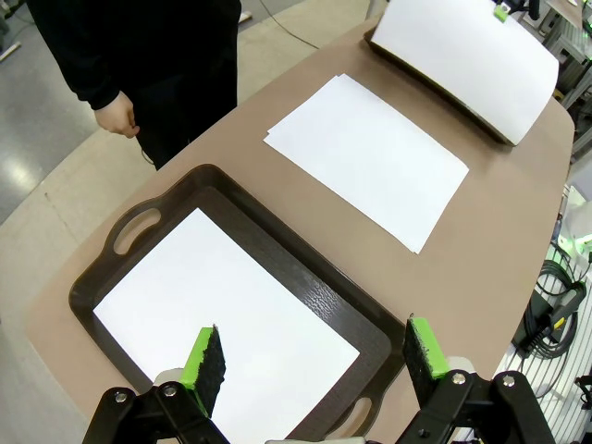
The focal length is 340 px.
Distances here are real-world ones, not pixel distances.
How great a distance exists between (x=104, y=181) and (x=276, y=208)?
50.07 inches

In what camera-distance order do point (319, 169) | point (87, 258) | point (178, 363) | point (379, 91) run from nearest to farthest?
point (178, 363), point (87, 258), point (319, 169), point (379, 91)

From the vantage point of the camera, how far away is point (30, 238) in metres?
1.26

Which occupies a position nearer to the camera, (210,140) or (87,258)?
(87,258)

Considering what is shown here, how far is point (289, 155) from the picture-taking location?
0.51 m

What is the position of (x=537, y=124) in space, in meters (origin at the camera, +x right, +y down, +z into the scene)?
(0.591, -0.244, 0.630)

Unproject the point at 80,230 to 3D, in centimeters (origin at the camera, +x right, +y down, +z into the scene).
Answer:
(-96.2, 2.6, 130.3)

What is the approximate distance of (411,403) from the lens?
0.40m

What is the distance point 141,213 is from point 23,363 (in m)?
1.35

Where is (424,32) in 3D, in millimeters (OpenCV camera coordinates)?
(216, -318, 460)

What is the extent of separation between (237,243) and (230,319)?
0.10m

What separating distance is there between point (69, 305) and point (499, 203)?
706 millimetres

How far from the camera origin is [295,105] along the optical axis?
21.77 inches

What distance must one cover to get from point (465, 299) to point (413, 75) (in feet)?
1.47

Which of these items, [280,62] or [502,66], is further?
[280,62]

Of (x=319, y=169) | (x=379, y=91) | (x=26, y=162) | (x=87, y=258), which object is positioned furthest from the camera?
(x=26, y=162)

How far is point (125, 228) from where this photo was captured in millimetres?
431

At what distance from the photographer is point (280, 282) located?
0.44 metres

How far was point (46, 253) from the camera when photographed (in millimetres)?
1243

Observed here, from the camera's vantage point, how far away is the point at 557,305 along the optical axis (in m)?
0.59

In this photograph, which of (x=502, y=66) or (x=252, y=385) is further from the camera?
(x=502, y=66)

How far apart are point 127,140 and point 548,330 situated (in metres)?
1.79

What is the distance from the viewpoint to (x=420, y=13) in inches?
17.32
